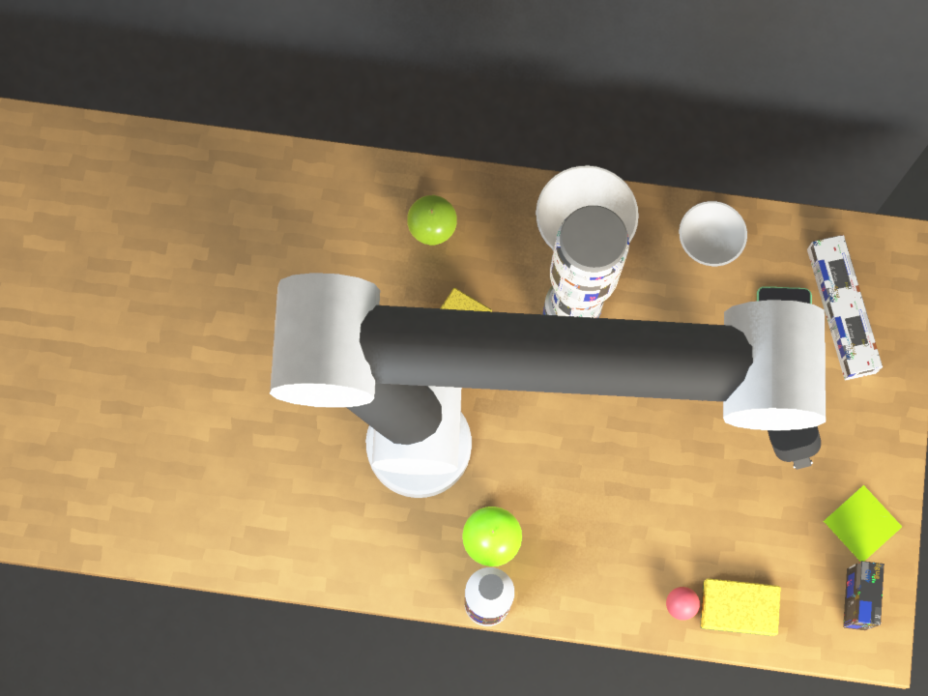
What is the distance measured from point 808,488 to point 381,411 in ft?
2.21

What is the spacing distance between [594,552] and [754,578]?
211 mm

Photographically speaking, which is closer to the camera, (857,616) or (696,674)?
(857,616)

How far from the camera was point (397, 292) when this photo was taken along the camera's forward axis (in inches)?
91.39

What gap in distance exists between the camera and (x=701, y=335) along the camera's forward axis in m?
1.75

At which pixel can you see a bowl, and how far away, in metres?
(712, 233), 2.343 metres

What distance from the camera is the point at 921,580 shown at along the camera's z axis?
3.14 m

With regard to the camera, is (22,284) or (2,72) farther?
(2,72)

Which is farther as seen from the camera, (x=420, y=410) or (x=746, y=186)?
(x=746, y=186)

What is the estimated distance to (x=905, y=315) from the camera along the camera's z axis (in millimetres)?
2321

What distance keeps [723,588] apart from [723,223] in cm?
50.2

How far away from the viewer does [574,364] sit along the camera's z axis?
1.73 meters

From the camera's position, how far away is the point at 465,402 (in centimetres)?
228.4

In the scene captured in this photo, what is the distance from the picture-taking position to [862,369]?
2.26 metres

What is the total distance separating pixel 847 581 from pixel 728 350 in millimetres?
611

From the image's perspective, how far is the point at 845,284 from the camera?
2.29 metres

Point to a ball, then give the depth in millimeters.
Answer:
[682,603], 2178 millimeters

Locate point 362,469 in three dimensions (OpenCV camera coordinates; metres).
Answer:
(-0.134, 0.161, 2.260)

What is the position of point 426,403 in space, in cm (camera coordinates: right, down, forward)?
(-4.4, 6.5, 199.3)
